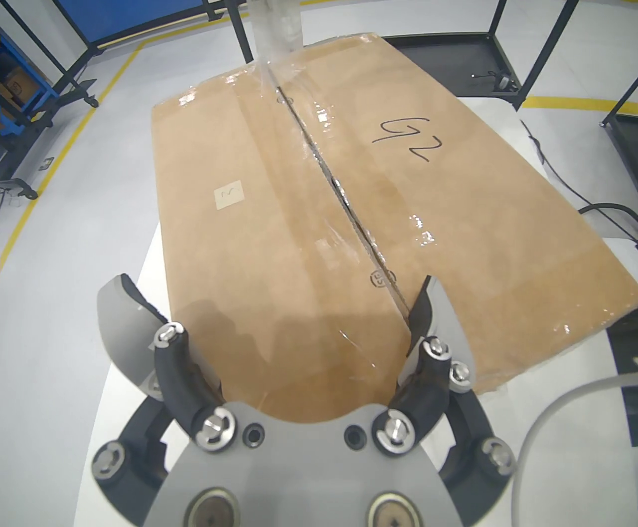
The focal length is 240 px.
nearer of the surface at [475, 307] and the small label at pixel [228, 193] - the surface at [475, 307]
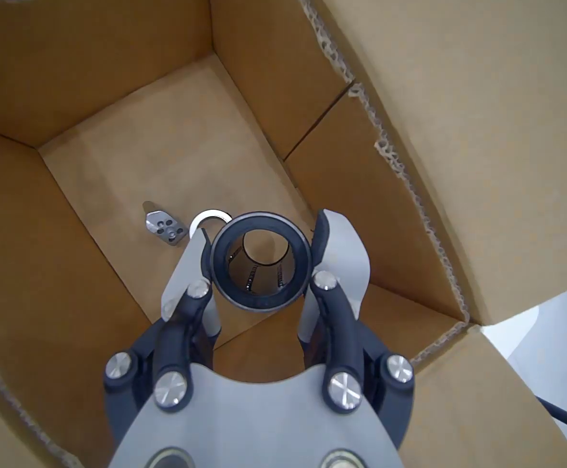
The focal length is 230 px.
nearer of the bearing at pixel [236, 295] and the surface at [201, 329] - the surface at [201, 329]
